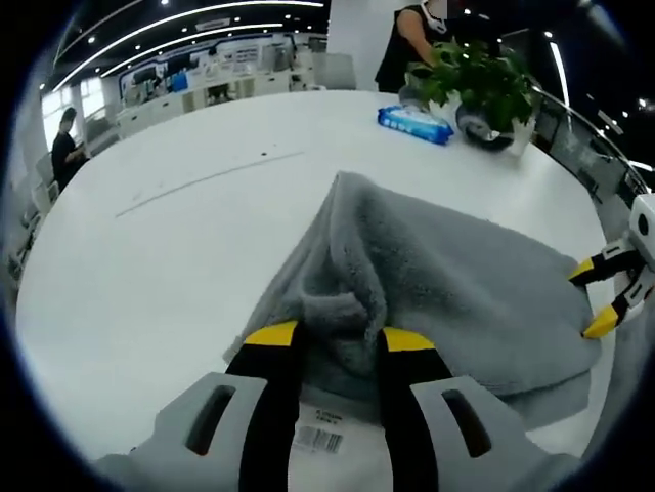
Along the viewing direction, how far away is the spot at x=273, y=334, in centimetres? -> Its depth is about 9.3 cm.
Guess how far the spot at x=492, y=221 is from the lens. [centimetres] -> 21.8 cm, roughly.
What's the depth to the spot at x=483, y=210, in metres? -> It's roughly 0.232 m from the lens.
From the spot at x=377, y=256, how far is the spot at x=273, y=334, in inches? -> About 2.9 in.
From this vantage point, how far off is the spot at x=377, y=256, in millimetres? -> I'd estimate 127 mm.
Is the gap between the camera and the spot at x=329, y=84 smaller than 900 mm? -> no
